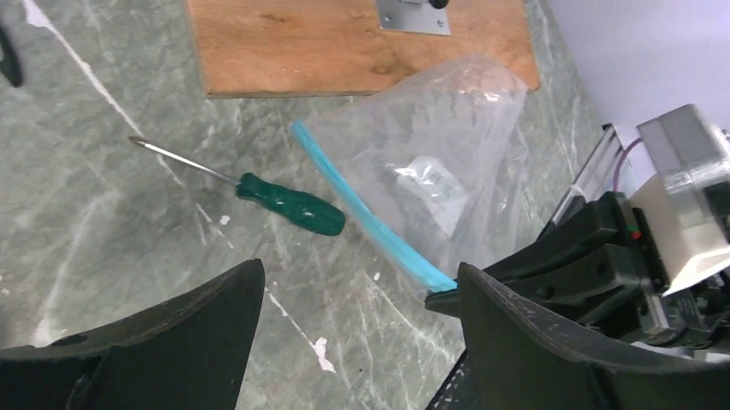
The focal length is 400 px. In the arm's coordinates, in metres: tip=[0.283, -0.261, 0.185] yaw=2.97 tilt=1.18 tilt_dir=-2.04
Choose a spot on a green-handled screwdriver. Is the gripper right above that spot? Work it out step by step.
Green-handled screwdriver: at (290, 203)
Where the gripper would land: (228, 284)
Gap right in the image ≈ 0.034 m
Gap up in the image ≈ 0.061 m
Image right, in the arm's axes = (cos(yaw), sin(yaw)) = (cos(2.97), sin(2.97)) = (-0.985, 0.171)
Image up, in the arm's axes = (-sin(yaw), cos(yaw)) = (-0.171, -0.985)
Move = gap right × image right + gap up × image up = 0.034 × (-0.985, 0.171) + 0.061 × (-0.171, -0.985) = (-0.044, -0.054) m
New position = tip + move = (0.283, -0.261) + (-0.044, -0.054) = (0.239, -0.315) m
Length of the move = √((-0.044)² + (-0.054)²) = 0.070 m
Lined up (within 0.02 m)? 0.070 ≥ 0.02, so no
